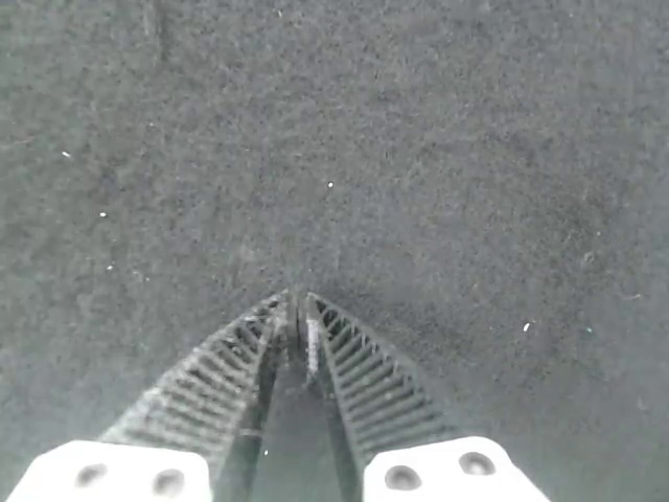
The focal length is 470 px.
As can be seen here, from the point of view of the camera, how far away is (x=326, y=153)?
14.5cm

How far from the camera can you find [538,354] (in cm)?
15.2

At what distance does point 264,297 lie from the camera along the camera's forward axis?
0.453 ft

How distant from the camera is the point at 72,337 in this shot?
5.17 inches

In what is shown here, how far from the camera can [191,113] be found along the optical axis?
0.458ft

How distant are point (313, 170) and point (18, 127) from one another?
0.083 metres

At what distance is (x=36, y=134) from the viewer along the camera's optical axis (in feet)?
0.437

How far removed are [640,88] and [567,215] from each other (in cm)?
5.2

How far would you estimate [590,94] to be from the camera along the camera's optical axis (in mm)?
159

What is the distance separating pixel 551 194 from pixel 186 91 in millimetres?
119

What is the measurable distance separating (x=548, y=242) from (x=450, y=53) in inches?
2.69

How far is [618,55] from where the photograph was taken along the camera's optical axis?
0.161 metres

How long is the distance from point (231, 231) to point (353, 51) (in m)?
0.067

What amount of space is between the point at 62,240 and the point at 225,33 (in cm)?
7.6

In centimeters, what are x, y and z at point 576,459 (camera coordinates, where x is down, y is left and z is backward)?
(6.9, -7.9, -15.1)

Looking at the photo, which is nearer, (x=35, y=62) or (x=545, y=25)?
(x=35, y=62)

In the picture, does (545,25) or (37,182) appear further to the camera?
(545,25)

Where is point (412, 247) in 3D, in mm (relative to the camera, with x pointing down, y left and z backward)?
(1, -26, -147)

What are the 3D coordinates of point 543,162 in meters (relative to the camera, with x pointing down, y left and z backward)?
(-0.026, -0.070, -0.155)

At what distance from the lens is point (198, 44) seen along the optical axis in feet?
0.462

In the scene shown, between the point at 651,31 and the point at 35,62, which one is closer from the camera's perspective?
the point at 35,62
